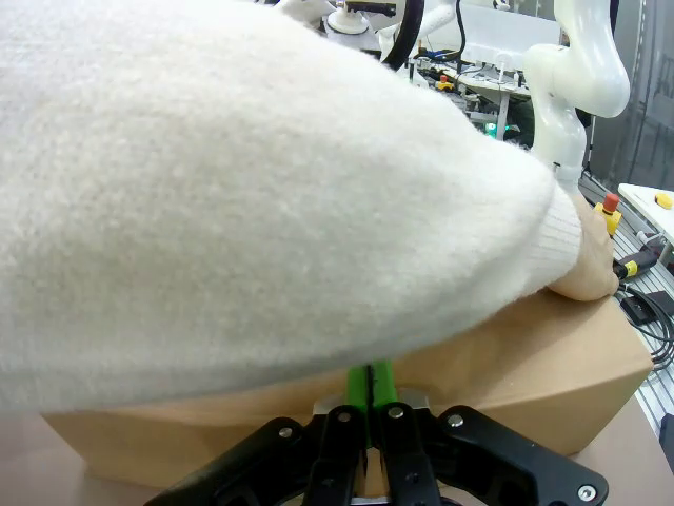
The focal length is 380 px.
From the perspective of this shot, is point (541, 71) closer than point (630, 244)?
Yes

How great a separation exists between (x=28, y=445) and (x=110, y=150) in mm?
300

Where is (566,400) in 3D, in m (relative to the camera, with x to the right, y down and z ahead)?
(0.118, 0.073, 0.161)

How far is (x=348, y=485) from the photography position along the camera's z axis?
0.241 ft

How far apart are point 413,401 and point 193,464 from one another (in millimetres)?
131

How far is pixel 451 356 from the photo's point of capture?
179 mm

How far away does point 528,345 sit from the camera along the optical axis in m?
0.183

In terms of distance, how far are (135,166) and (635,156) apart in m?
3.857

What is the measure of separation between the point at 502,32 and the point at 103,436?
240.2 cm

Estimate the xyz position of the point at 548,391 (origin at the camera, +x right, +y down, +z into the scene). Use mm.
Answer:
(104, 65, 158)

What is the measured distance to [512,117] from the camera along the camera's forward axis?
201.8cm

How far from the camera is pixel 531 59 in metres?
0.609

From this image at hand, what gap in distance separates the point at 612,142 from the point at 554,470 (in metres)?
3.943

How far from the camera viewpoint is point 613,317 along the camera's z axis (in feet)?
0.640

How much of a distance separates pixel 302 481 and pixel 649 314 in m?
0.715

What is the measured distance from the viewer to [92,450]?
17.1 cm

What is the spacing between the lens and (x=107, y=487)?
0.642 feet

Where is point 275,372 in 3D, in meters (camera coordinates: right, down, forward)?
(-0.013, 0.026, 0.084)

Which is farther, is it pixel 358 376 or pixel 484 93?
pixel 484 93

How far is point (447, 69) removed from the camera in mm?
2358

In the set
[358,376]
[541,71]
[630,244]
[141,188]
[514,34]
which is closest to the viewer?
[141,188]

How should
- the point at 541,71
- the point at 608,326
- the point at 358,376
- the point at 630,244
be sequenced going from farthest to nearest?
the point at 630,244 → the point at 541,71 → the point at 608,326 → the point at 358,376

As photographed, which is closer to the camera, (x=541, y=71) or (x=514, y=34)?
(x=541, y=71)
